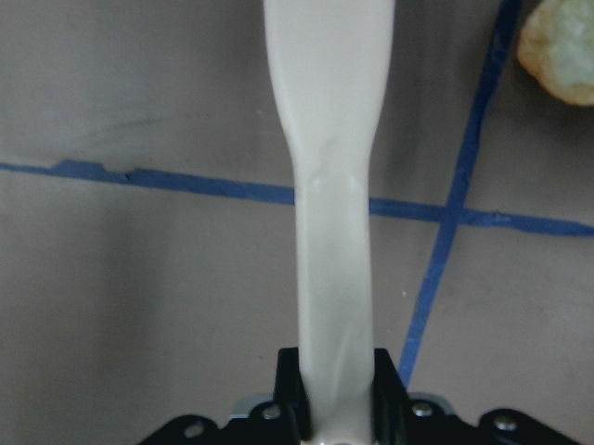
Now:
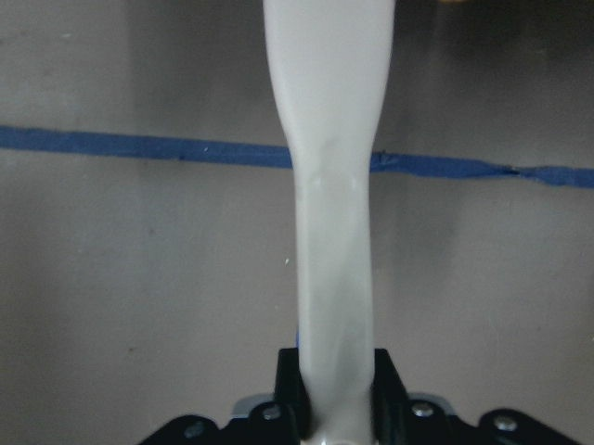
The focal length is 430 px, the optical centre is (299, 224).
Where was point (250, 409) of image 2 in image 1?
on the gripper
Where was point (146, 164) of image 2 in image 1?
hidden
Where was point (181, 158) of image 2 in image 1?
hidden
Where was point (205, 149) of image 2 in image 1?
hidden
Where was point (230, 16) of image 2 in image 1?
[390, 98]
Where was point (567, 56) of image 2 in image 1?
out of view
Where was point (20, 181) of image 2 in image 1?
[200, 217]
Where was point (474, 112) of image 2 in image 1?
[578, 182]
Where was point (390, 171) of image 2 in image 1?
[501, 227]
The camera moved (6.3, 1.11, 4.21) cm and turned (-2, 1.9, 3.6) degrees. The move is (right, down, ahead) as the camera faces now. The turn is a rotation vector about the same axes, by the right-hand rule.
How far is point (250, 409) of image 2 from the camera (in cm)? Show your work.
Same point in image 1: it moves with the camera, so can't triangulate
Depth by eye ~ 11.6 cm
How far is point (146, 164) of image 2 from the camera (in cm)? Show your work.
Same point in image 1: hidden, so can't triangulate
Depth by eye ~ 19.7 cm
